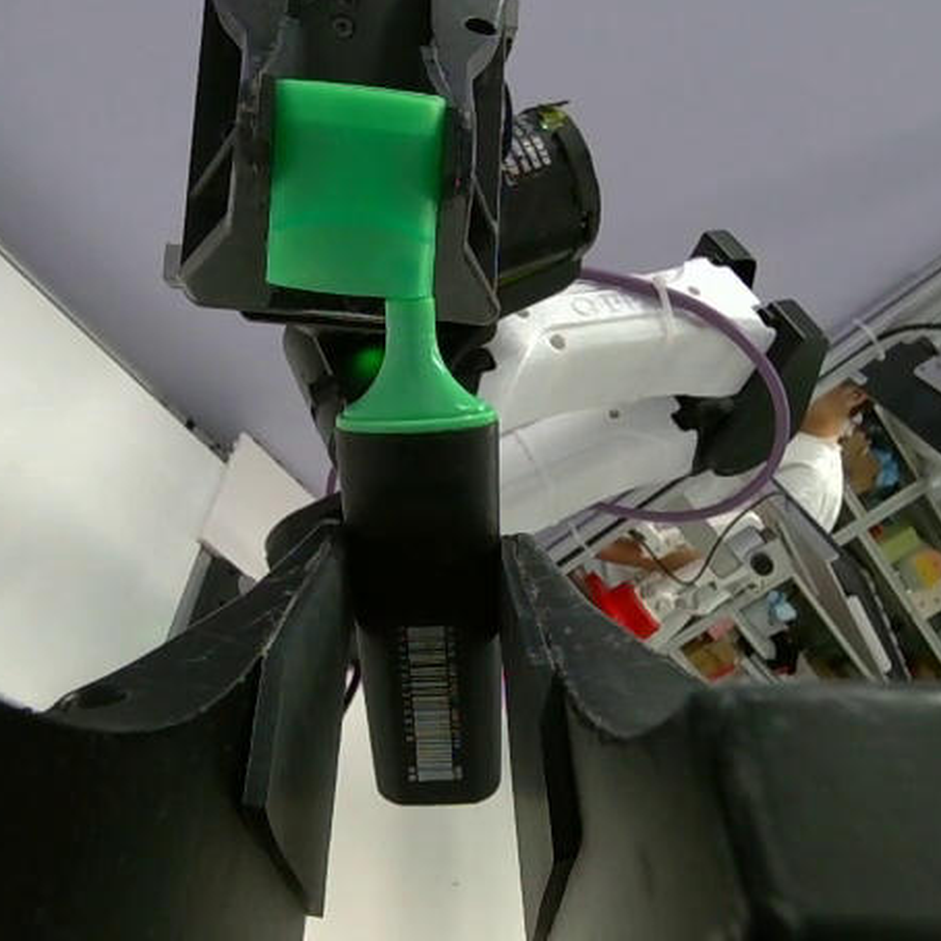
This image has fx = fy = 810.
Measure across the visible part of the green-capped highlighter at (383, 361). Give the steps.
Real span ≈ 12.6 cm
Edge pixels: (339, 85), (455, 803)
Span in pixels = √((455 - 339)² + (803 - 85)²) = 727 px
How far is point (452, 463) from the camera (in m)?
0.132
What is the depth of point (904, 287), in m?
0.738
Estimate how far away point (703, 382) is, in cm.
43.6
